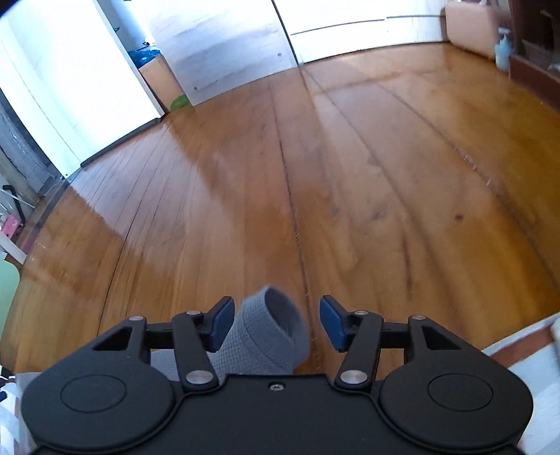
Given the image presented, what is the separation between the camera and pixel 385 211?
0.274 metres

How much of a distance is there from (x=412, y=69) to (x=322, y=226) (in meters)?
0.574

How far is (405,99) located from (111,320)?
64.6cm

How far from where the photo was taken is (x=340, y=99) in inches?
19.30

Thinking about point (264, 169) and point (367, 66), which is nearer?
point (264, 169)

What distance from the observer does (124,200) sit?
1.859ft

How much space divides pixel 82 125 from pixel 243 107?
101.2cm

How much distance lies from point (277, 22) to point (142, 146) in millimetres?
656

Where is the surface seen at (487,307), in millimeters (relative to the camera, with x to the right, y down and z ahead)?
(185, 56, 167)

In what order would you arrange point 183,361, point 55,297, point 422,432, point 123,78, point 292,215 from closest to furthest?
point 422,432 → point 183,361 → point 292,215 → point 55,297 → point 123,78

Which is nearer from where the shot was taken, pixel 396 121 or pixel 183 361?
pixel 183 361

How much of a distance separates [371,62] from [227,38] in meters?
0.509

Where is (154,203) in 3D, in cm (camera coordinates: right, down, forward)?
(-24.1, -8.1, 48.9)

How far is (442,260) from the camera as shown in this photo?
21.3cm

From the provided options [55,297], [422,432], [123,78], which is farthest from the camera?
[123,78]

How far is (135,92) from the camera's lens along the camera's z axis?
907 millimetres

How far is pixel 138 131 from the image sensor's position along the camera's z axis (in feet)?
3.304

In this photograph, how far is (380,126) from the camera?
38.1 centimetres

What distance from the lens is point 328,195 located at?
321 mm

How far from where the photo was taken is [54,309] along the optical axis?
16.54 inches

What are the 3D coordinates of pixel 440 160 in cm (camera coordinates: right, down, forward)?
(22.3, -11.1, 28.9)

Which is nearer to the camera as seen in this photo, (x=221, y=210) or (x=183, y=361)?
(x=183, y=361)

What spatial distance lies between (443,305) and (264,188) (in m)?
0.282
